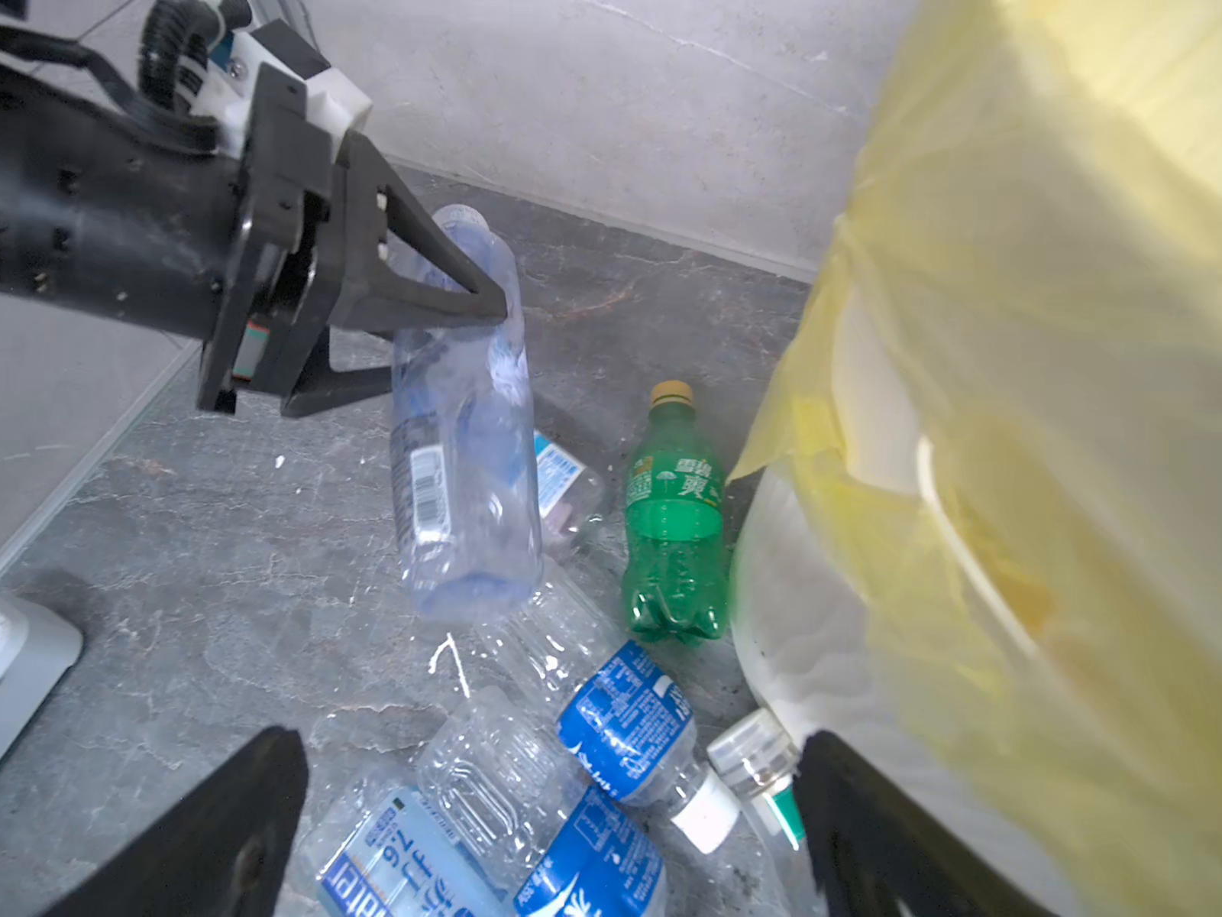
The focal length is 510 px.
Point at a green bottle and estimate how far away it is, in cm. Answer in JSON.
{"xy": [676, 575], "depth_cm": 28.8}
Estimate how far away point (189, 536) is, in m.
0.40
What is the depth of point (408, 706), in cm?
32.8
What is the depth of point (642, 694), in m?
0.26
